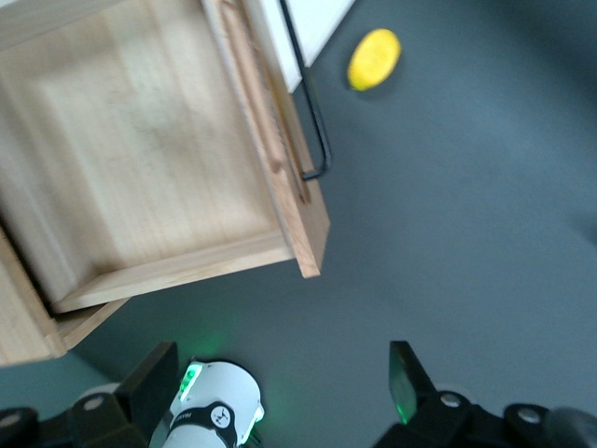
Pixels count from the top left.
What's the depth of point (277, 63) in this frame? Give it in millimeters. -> 337 millimeters
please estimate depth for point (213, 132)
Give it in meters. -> 0.358 meters
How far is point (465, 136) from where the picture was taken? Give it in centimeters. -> 53.0 centimeters
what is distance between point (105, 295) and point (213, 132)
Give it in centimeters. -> 20.0 centimeters
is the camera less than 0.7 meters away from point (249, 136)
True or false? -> true
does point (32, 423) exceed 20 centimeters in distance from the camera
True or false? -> false
